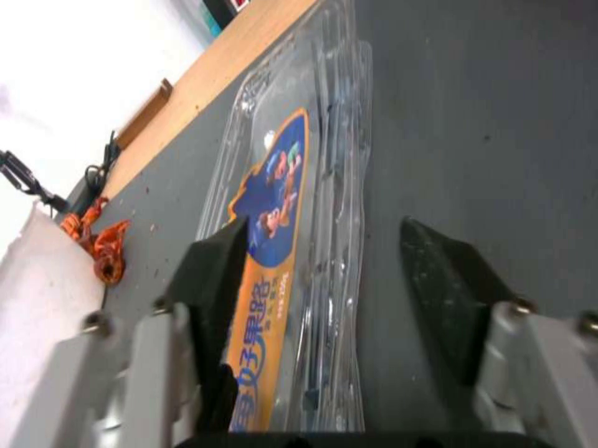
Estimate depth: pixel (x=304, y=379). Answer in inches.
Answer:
About 5.3 in
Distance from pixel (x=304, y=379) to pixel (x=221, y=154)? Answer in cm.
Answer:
About 22.1 cm
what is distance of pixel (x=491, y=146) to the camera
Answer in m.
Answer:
About 0.133 m
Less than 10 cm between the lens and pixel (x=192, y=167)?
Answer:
Nope
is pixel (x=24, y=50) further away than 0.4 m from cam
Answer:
Yep
